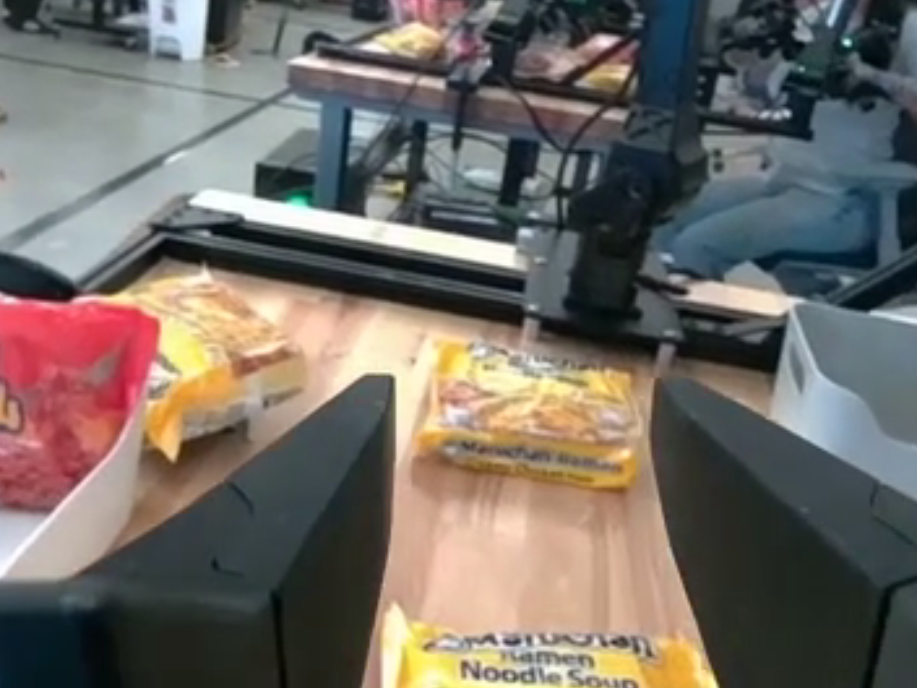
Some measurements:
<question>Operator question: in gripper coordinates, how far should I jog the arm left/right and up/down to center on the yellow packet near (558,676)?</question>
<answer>Right 0.028 meters; down 0.203 meters</answer>
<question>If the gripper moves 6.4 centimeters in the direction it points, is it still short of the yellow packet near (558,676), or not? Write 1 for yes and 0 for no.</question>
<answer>1</answer>
